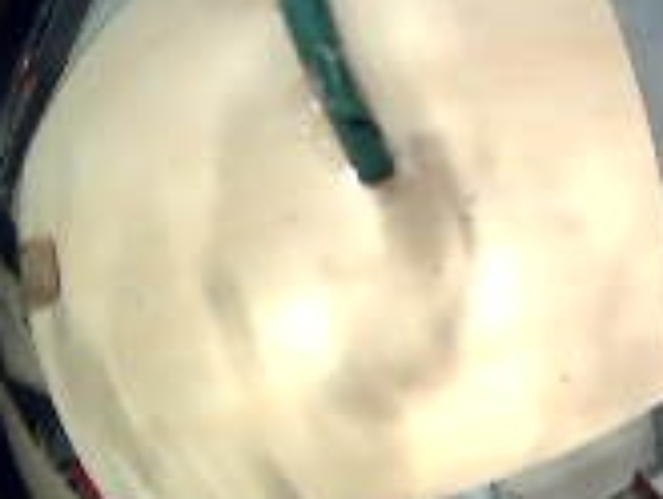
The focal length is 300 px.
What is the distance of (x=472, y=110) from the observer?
0.239 metres

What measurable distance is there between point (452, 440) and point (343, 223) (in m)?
0.234

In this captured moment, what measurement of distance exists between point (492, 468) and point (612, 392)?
163mm

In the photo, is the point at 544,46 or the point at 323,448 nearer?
the point at 544,46

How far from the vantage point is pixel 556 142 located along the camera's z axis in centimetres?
21.4

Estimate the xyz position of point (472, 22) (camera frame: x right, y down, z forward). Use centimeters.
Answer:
(10.3, -22.5, 23.6)

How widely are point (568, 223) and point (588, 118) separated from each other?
11.2 cm

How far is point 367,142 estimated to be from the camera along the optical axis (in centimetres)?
24.2

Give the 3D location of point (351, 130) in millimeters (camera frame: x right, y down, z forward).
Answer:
(10, -91, 242)

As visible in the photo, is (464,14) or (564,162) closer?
(564,162)

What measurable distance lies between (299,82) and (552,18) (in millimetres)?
261

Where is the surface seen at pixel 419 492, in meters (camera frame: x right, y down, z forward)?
(0.060, 0.265, 0.277)

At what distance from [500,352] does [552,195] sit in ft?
0.521

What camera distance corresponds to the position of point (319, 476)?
31.0 centimetres

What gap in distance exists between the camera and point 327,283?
28.6 centimetres

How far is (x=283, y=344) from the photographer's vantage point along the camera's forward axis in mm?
305

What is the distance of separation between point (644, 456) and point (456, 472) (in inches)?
55.80

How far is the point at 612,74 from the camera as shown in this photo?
18.9 cm

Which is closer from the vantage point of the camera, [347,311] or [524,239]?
[524,239]

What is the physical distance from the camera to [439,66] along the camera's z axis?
24.7 centimetres

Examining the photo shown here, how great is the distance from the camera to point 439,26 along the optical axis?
0.246 meters
